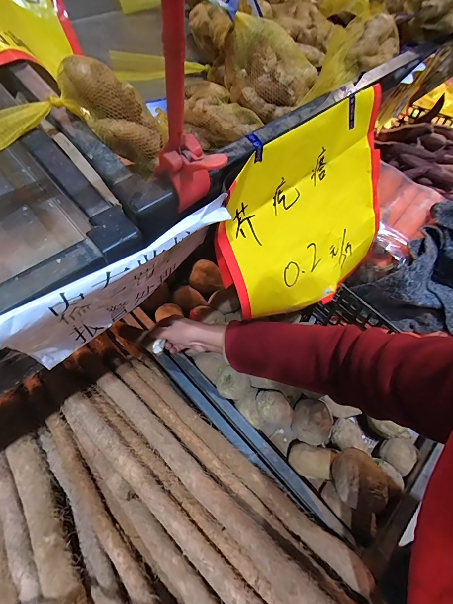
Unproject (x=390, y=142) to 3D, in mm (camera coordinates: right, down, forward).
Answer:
(559, -545, 969)

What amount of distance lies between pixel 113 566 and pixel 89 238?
443 millimetres

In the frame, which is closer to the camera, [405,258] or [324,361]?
[324,361]

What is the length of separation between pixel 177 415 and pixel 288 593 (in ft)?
0.89

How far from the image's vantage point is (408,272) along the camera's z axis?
0.50 metres

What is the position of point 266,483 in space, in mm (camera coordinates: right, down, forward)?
(64, 289, 453)

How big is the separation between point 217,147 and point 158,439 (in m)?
0.43

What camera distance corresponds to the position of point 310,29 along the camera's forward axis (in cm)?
42.5

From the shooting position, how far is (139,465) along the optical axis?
0.41 metres

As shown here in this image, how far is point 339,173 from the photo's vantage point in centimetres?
39.1

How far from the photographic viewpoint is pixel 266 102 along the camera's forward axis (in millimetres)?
324

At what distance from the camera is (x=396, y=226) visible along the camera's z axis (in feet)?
1.81

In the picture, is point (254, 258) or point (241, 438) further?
point (241, 438)

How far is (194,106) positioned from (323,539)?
602 mm

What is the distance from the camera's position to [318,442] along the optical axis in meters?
0.54

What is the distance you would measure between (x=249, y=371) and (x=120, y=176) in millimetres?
324

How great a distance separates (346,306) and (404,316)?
4.81 inches

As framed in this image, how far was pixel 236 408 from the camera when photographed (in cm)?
55.8

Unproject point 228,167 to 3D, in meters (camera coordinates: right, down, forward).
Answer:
(0.002, -0.127, 0.269)

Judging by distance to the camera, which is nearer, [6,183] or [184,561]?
[6,183]

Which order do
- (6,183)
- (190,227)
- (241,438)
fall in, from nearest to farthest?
(190,227)
(6,183)
(241,438)

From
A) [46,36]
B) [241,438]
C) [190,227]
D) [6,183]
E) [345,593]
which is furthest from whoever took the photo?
[241,438]

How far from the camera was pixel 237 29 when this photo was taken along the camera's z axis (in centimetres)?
30.6
